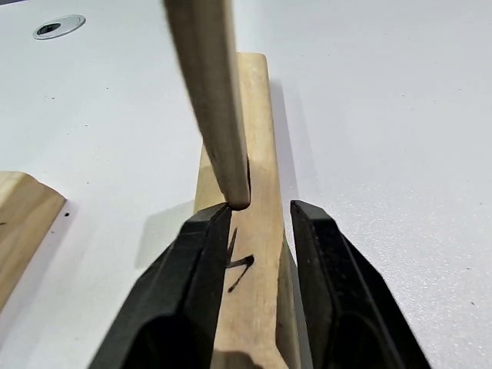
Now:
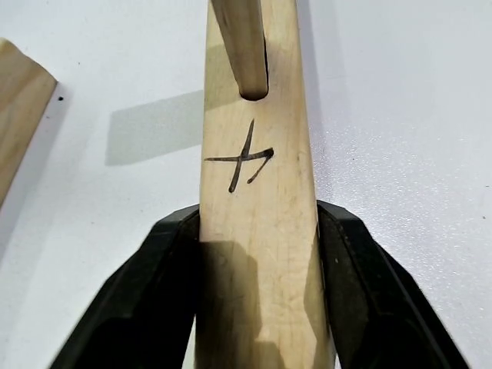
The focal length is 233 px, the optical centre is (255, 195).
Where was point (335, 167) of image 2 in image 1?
hidden
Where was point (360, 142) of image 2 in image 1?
hidden
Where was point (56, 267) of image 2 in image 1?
out of view
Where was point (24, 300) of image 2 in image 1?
out of view
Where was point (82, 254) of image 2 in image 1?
out of view
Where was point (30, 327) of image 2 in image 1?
out of view
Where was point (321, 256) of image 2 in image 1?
on the gripper
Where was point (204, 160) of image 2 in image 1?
hidden
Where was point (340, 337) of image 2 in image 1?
on the gripper
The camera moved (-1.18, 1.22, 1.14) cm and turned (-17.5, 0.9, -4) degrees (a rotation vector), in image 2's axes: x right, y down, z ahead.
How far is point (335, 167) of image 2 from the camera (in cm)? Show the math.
Match in image 1: hidden, so can't triangulate
Estimated depth ≈ 10.3 cm
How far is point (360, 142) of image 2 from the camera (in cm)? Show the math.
Match in image 1: hidden, so can't triangulate
Estimated depth ≈ 10.6 cm
